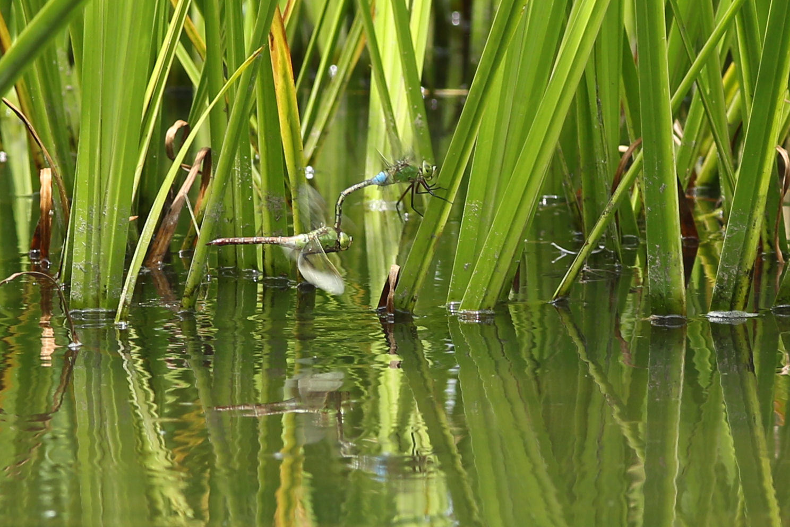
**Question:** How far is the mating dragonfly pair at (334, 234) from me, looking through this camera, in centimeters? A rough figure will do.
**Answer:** 75 cm

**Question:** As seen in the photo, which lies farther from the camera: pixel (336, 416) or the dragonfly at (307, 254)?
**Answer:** the dragonfly at (307, 254)

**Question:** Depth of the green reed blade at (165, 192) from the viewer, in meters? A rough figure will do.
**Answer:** 0.71 m

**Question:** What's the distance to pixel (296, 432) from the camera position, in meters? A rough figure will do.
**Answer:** 0.59 m

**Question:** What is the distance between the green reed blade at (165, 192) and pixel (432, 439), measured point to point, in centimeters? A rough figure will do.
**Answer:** 21 cm

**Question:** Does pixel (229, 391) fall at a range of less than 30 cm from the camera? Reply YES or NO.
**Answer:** NO

